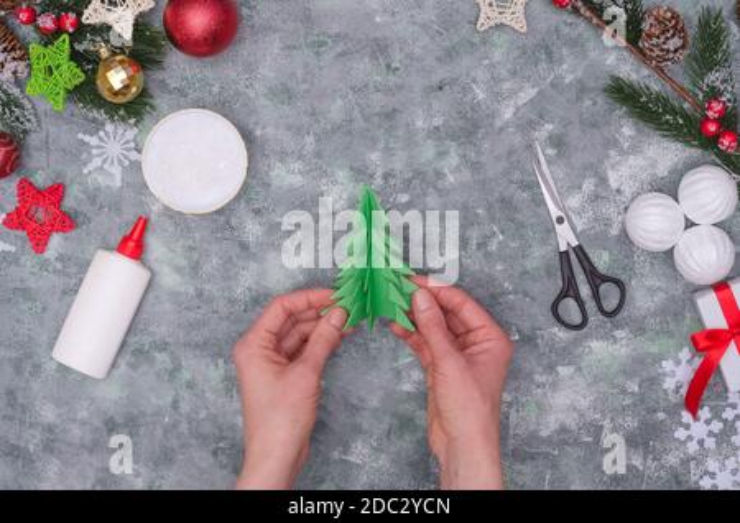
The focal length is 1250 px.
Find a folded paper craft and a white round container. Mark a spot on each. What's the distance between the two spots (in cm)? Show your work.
Folded paper craft: at (374, 270), depth ≈ 108.3 cm
White round container: at (194, 161), depth ≈ 111.2 cm
Offset in the image plane ≈ 18.6 cm
Depth offset = 111.2 − 108.3 = 2.9 cm
Distance = √(offset in the image plane² + depth offset²) = √(18.6² + 2.9²) = 18.8 cm
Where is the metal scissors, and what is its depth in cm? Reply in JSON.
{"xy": [581, 255], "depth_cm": 112.7}
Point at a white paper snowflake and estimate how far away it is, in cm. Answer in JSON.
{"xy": [112, 150], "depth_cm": 114.1}
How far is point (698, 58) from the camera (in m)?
1.111
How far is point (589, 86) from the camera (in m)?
1.137
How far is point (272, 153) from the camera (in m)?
1.140
